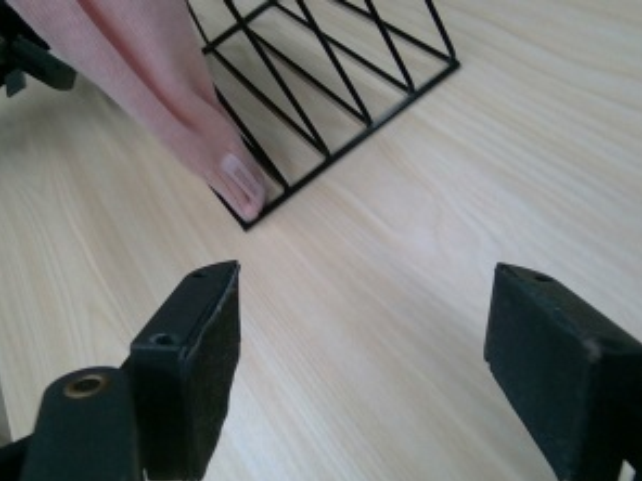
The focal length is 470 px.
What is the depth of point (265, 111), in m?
0.320
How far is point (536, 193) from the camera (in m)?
0.222
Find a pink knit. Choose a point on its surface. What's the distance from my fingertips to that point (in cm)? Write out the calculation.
Where the fingertips would meet: pixel (355, 287), depth ≈ 11.2 cm
Pink knit: pixel (124, 42), depth ≈ 19.4 cm
Ahead = object depth - fingertip depth = 19.4 - 11.2 = 8.2 cm
Right of the fingertips ≈ -8.9 cm
Down from the fingertips ≈ -9.7 cm
Total distance = √(ahead² + right² + down²) = √(8.2² + (-8.9)² + (-9.7)²) = 15.5 cm
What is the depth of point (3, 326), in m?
0.305
